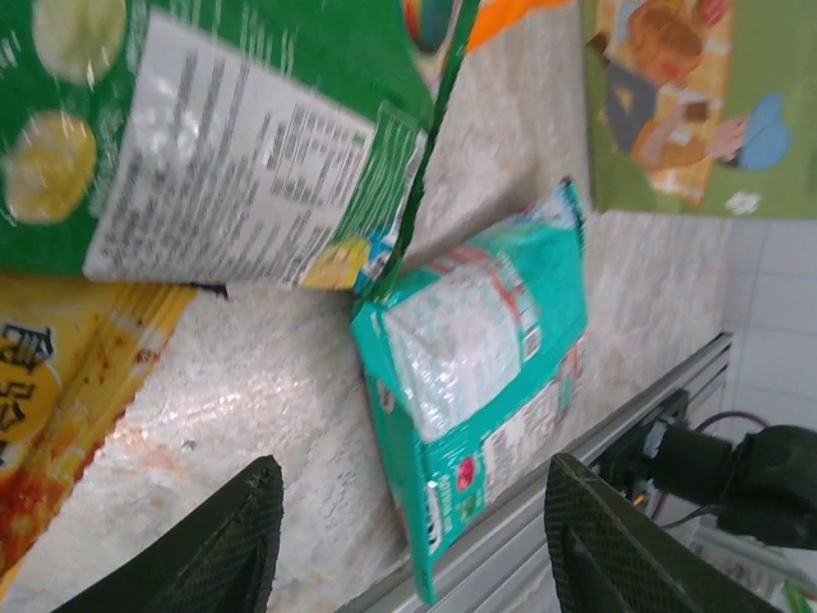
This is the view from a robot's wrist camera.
If the teal snack packet at (x=472, y=348) rolls and bumps the green packet at (x=199, y=141), does the green packet at (x=199, y=141) get pushed left or right as the camera sees it?
(1) left (2) right
(1)
Does reaching the green packet at (x=199, y=141) with the camera take a longer move than reaching the teal snack packet at (x=472, y=348)?
(1) no (2) yes
(1)
In the camera view, does sliding the green packet at (x=199, y=141) away from the teal snack packet at (x=472, y=348) mean moving it left or right?
(1) right (2) left
(2)
If objects in the photo were listed from top to bottom, which of the green packet at (x=199, y=141) or the teal snack packet at (x=472, y=348) would come later?
(1) the green packet (2) the teal snack packet
(2)
